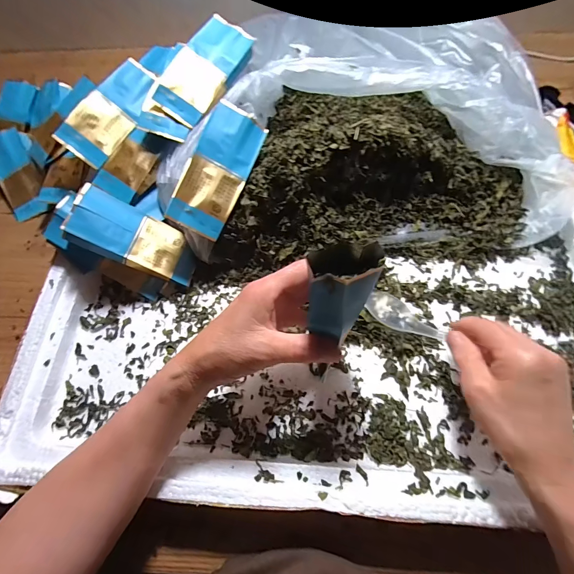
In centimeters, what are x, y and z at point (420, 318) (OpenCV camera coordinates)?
(14.2, 3.3, 34.4)

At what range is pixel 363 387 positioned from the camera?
12.59 inches

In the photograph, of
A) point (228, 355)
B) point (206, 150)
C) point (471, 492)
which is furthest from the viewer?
point (206, 150)

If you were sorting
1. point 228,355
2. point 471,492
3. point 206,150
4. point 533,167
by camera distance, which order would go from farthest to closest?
point 533,167
point 206,150
point 471,492
point 228,355

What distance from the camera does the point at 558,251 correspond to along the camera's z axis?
36.8cm

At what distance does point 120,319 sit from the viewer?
35.5 cm

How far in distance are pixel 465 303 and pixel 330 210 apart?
0.177 m

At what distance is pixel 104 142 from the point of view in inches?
14.74

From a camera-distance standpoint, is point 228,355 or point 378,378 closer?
point 228,355

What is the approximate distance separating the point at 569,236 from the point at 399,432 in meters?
0.290

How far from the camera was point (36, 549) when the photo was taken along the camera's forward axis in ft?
0.685

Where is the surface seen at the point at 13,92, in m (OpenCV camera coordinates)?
(-0.390, -0.277, 0.461)

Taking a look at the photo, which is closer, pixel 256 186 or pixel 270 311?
pixel 270 311

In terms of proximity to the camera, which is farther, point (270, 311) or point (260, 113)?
point (260, 113)

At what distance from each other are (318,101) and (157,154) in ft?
0.687

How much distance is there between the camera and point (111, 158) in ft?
1.218

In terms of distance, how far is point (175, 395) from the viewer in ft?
0.780

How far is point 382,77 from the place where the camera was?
350 millimetres

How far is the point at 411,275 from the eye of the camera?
367 millimetres

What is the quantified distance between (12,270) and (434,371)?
0.511 m

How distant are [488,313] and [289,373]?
0.717 feet

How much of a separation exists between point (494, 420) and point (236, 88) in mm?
395

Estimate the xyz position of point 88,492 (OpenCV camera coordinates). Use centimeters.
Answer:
(-13.6, 14.1, 22.2)
